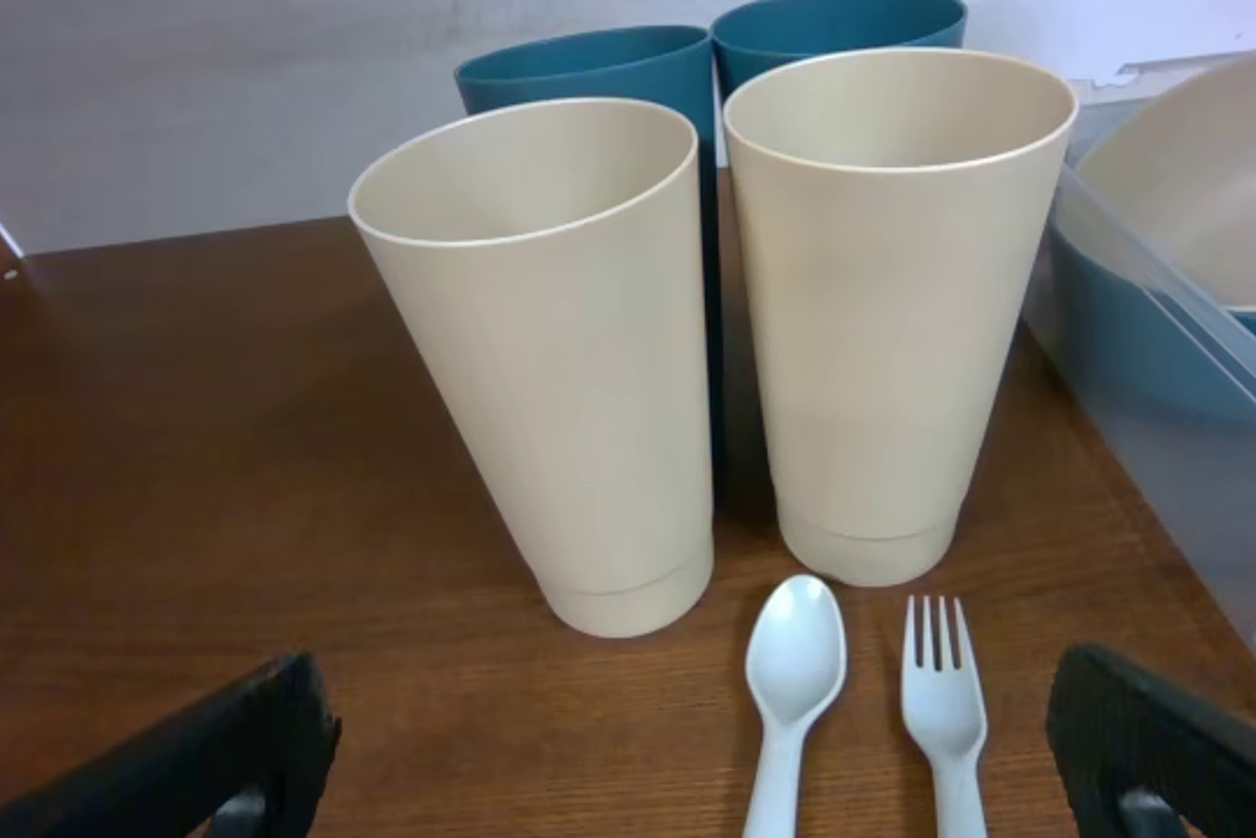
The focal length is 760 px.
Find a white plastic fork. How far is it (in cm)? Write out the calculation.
Position in the image: (940, 685)
Opposite edges: (905, 716), (985, 716)
Apparent span = 985 - 905 = 80 px
Physical span ~ 2.4 cm
Depth = focal length * physical span / apparent span = 760 * 2.4 / 80 = 22.8 cm
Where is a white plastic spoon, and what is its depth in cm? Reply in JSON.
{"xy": [796, 650], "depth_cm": 25.7}
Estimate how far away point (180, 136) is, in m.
0.571
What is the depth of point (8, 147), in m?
0.572
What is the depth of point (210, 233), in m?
0.609
